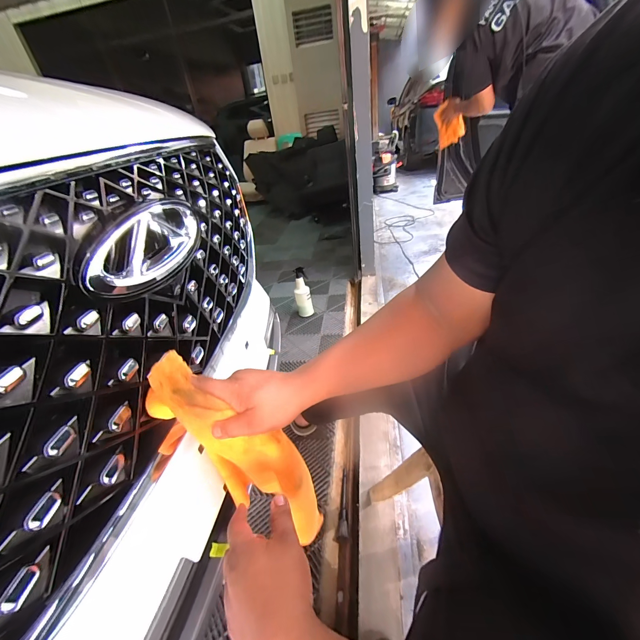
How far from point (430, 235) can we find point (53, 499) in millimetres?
2837

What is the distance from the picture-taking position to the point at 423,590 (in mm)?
312

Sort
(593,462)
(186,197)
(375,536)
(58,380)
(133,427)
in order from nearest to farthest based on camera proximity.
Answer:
1. (593,462)
2. (58,380)
3. (133,427)
4. (186,197)
5. (375,536)

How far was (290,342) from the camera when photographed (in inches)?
58.63

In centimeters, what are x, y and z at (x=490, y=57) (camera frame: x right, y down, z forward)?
(81.3, -125.0, 139.5)

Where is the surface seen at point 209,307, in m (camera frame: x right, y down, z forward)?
(-0.191, -0.022, 0.508)

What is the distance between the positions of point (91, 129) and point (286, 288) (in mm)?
1503

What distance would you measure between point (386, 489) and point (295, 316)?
1104mm

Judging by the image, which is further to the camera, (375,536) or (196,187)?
(375,536)

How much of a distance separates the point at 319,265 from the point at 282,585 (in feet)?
7.087

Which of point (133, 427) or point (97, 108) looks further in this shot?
point (97, 108)

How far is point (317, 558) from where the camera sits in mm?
760

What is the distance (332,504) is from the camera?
870mm

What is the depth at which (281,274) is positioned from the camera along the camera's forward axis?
2.215 m

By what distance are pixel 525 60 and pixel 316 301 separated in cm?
148.4

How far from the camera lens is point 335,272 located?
2.157 meters

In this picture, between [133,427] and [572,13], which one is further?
[572,13]

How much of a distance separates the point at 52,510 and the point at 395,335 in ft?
1.277

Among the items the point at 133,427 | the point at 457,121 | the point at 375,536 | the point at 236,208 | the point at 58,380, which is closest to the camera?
the point at 58,380

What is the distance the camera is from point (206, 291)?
20.52 inches

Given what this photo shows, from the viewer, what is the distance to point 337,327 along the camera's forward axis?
5.093ft

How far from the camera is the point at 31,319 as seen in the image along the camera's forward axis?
0.232 meters

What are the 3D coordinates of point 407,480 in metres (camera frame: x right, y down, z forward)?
(0.188, 0.347, 0.631)
